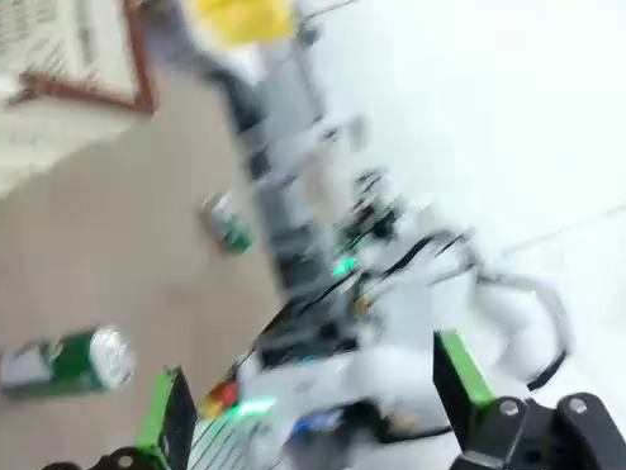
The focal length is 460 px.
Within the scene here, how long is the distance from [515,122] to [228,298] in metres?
3.31

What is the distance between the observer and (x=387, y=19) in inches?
141.79

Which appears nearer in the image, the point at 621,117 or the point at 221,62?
the point at 221,62

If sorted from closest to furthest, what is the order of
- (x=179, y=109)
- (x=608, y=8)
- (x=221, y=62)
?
(x=179, y=109), (x=221, y=62), (x=608, y=8)

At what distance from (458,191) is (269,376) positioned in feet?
9.55

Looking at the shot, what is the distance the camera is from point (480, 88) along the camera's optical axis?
3.54 m

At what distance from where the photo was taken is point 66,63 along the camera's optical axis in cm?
35.4

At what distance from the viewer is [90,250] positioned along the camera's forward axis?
1.854ft

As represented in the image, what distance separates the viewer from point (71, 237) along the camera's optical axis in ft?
1.73

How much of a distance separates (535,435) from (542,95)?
403.2cm

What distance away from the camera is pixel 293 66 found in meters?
3.53

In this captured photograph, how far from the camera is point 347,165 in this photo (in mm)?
3864

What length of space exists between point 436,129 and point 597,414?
3.82 m

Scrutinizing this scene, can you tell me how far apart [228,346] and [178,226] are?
28.2 cm

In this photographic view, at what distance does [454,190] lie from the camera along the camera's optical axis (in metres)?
3.71

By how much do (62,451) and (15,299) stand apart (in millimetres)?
168

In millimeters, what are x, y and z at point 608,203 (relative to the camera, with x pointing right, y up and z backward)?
(2602, 258, -3457)

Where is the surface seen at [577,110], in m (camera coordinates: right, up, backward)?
(2.272, 1.035, -3.391)

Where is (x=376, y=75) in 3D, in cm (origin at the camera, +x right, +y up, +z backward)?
(55.1, 133.8, -369.4)

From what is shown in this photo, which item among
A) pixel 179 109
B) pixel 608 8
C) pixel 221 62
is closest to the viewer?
pixel 179 109

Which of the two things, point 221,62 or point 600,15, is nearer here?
point 221,62

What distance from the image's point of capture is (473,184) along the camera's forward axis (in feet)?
12.07
